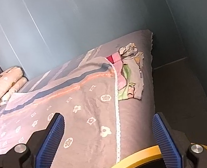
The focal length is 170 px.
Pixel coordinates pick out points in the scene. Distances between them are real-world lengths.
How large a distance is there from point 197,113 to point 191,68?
0.59 meters

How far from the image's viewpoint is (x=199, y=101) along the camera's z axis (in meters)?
1.00

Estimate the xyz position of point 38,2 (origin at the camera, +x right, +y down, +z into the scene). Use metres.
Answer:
(-0.769, -0.939, 1.695)

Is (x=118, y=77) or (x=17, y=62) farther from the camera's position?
(x=17, y=62)

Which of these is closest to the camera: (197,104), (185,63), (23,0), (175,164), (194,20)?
(175,164)

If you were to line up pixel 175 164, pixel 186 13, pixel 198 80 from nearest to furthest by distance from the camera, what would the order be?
pixel 175 164
pixel 186 13
pixel 198 80

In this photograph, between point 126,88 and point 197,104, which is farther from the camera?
point 197,104

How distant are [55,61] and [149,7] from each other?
1.29 meters

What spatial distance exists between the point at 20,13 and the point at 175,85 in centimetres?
195.5

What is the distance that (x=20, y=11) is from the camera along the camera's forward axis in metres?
1.81

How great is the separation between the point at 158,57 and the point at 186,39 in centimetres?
48.0

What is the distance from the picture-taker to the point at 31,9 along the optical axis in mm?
1764

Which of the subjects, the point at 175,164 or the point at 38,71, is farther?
the point at 38,71

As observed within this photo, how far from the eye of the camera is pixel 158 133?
0.11 metres

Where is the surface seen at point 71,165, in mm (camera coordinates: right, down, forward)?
(-94, 238, 441)

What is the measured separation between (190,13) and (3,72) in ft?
7.61

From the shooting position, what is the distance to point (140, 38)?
4.334ft

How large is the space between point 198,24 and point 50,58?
5.909ft

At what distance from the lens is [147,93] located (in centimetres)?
67.5

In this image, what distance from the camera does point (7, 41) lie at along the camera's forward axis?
2.10m

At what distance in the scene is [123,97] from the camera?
0.63m

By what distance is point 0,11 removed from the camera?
6.138ft

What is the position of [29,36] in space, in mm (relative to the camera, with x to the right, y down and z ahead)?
(-970, -605, 1959)
